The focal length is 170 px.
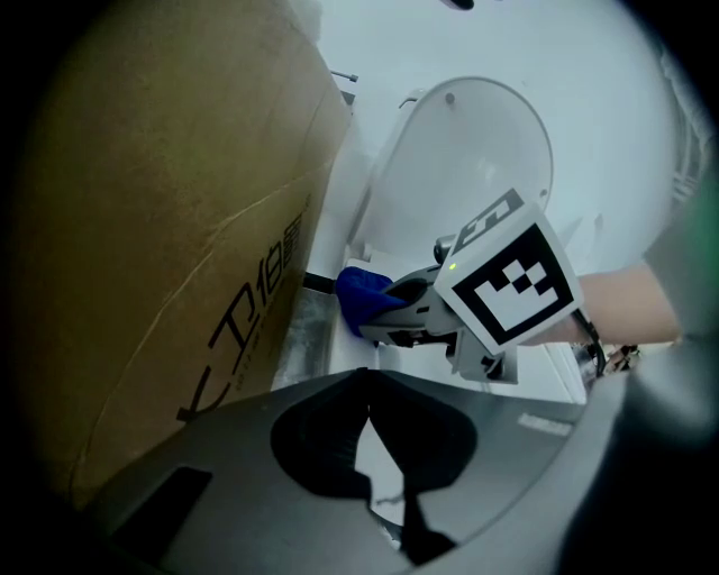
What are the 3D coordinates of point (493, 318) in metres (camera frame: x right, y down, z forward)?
(0.073, 0.018, 0.080)

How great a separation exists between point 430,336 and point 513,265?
8.7 centimetres

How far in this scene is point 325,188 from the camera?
422mm

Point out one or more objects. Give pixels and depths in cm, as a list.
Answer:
- raised lid (473, 156): 21.2 cm

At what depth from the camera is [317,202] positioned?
386mm

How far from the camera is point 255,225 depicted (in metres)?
0.131

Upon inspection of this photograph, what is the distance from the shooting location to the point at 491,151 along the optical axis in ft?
0.660

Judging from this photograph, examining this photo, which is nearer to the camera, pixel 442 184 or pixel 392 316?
pixel 392 316

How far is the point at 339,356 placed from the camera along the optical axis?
7.22 inches

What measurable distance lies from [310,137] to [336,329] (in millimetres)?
248

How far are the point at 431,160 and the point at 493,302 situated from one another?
25.9 centimetres

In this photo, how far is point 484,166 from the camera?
22.1cm

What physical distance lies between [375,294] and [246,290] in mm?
132

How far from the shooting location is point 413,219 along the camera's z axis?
0.292 meters

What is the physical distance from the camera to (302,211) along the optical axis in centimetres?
28.1

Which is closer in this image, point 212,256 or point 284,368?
point 212,256

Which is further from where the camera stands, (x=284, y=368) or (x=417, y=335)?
(x=284, y=368)

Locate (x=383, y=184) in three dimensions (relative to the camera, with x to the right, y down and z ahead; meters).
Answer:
(0.034, -0.165, 0.249)
